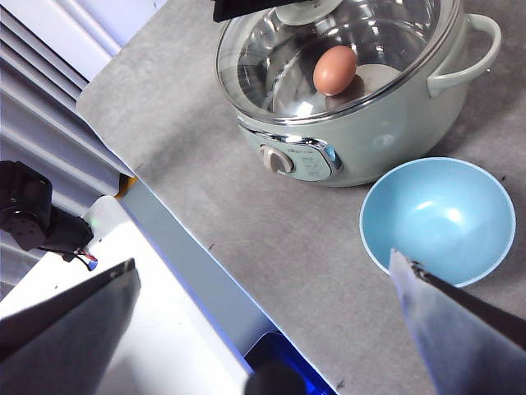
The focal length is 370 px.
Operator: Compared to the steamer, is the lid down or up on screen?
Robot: Up
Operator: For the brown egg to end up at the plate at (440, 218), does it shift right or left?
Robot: Right
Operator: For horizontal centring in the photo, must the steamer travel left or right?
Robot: Left
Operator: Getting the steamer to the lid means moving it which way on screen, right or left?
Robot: Left
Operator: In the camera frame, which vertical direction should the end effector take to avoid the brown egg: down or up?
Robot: Down
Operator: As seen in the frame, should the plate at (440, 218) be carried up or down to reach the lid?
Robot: Up
